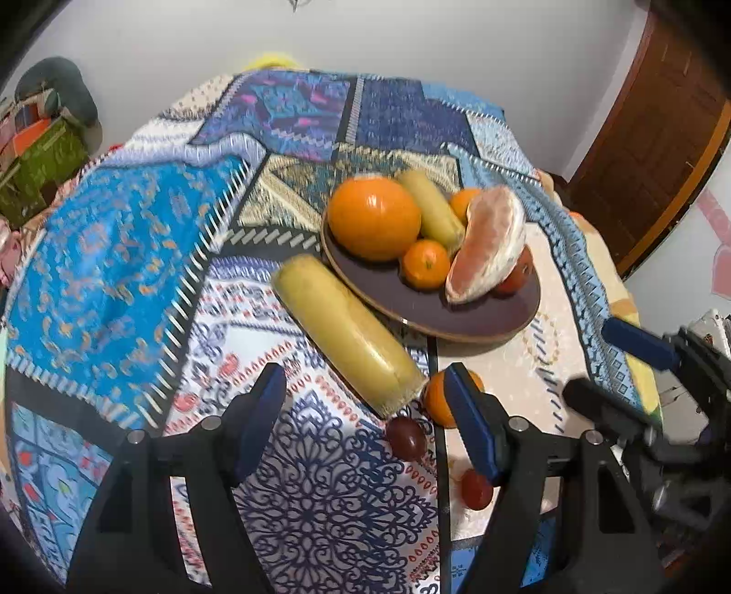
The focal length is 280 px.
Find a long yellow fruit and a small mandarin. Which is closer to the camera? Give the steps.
Long yellow fruit: at (347, 334), depth ≈ 14.9 cm
Small mandarin: at (426, 265), depth ≈ 18.4 cm
Depths: 14.9 < 18.4
Answer: long yellow fruit
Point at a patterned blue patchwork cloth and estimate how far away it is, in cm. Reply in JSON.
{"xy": [137, 274], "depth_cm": 16.3}
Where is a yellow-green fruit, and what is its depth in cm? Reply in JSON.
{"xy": [434, 209], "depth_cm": 21.8}
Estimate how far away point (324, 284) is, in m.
0.160
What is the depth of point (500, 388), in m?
0.174
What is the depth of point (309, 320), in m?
0.157
